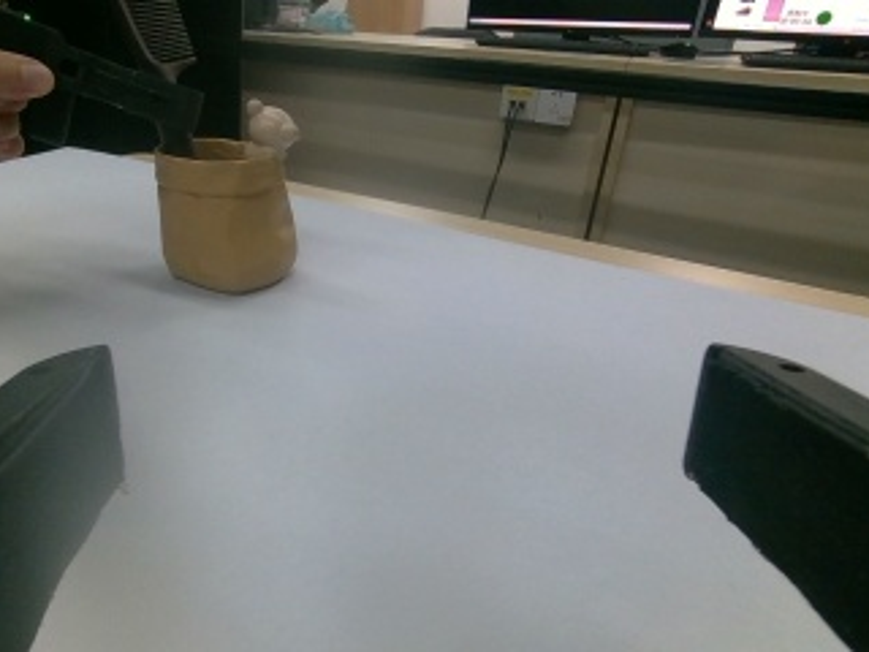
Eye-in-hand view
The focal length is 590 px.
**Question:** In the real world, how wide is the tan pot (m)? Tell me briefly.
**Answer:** The width across the tan pot works out to 0.078 m.

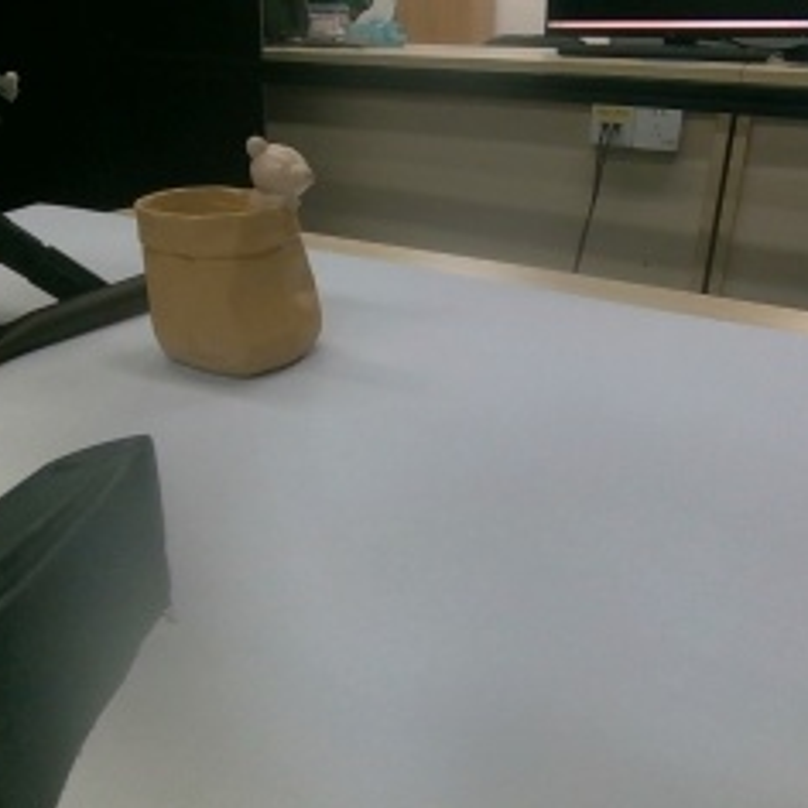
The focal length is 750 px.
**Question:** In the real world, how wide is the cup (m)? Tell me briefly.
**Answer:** The width across the cup works out to 0.078 m.

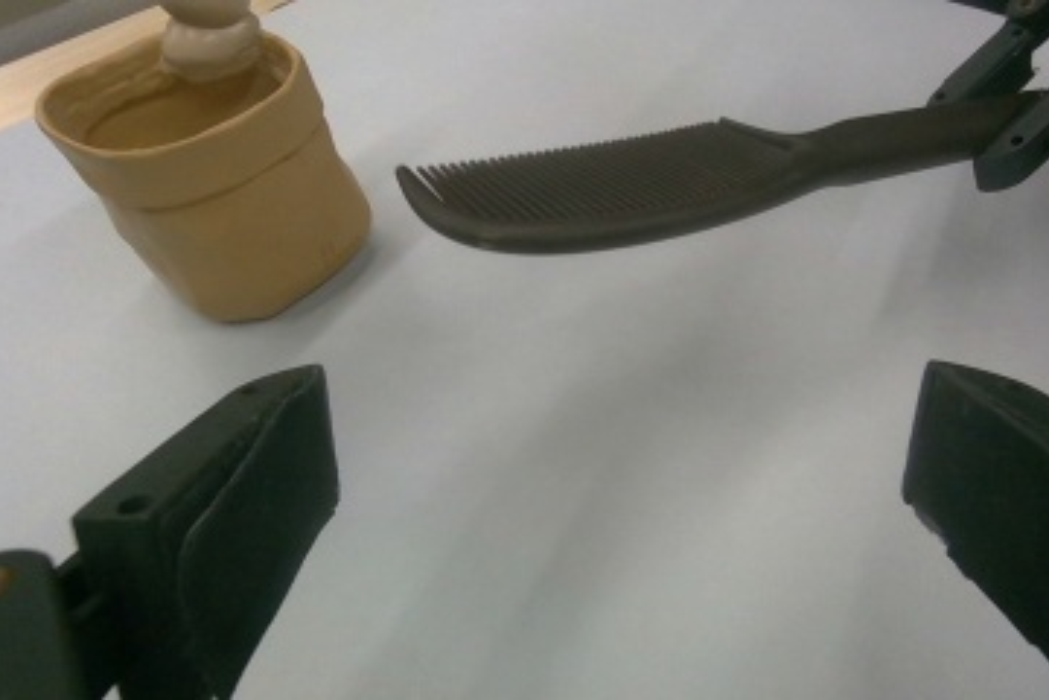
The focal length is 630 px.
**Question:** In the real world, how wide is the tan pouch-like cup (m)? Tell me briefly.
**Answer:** The width across the tan pouch-like cup works out to 0.078 m.

